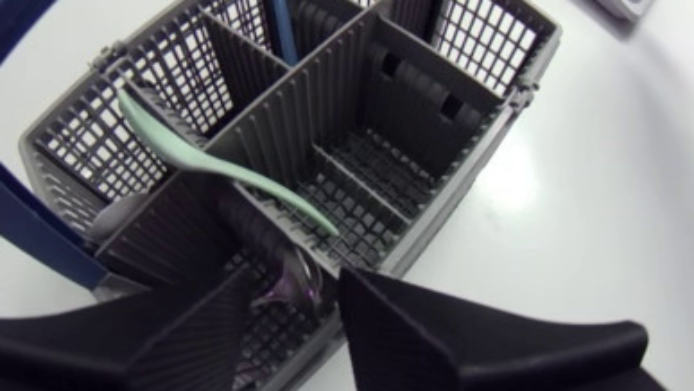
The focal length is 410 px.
is the spot at pixel (533, 119) closer than 6.2 inches to the camera
Yes or no? -> no
What distance is the spot at pixel (544, 54) from the camera at in inches? -> Somewhere near 6.3 inches.
Work out which of the spot at pixel (599, 198) and the spot at pixel (415, 144) is closer to the camera. -> The spot at pixel (415, 144), by the look of it.
Could you figure out which of the spot at pixel (237, 81) and the spot at pixel (558, 253) is farther away? -> It would be the spot at pixel (558, 253).
Check whether the distance from the camera to the spot at pixel (110, 94) is below 2.7 inches. Yes or no? -> no
